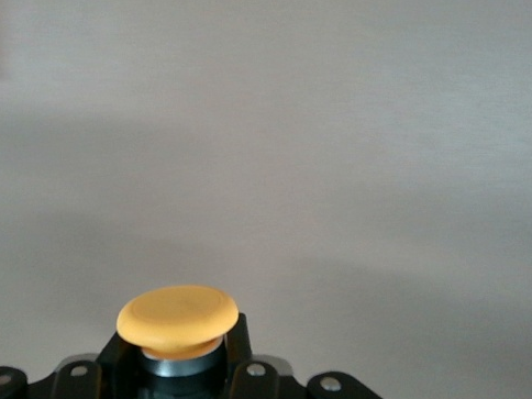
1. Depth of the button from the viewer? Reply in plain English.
The picture puts the button at a depth of 0.121 metres.
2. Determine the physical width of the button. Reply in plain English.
The true width of the button is 0.036 metres.
